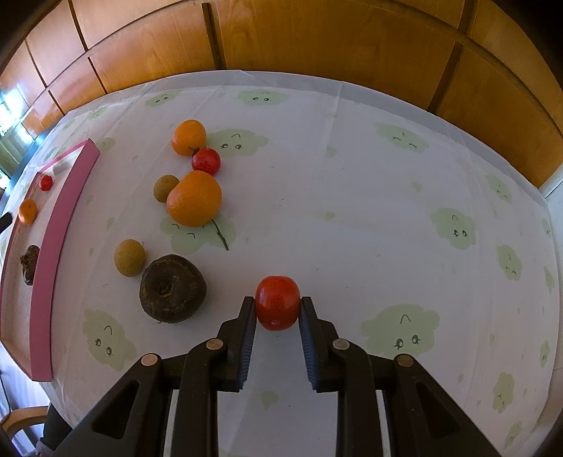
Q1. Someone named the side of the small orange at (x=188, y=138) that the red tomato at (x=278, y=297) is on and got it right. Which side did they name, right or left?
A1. Right.

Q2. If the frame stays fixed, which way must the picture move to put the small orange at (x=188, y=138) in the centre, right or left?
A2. Right.

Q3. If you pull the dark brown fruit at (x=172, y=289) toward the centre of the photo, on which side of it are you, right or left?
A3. Right.

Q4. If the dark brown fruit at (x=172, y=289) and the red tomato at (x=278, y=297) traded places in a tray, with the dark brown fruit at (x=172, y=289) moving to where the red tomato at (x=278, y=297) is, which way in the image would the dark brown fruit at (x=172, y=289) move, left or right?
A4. Right.

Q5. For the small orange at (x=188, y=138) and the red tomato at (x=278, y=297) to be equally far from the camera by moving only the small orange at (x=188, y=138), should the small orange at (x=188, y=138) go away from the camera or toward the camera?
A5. Toward the camera.

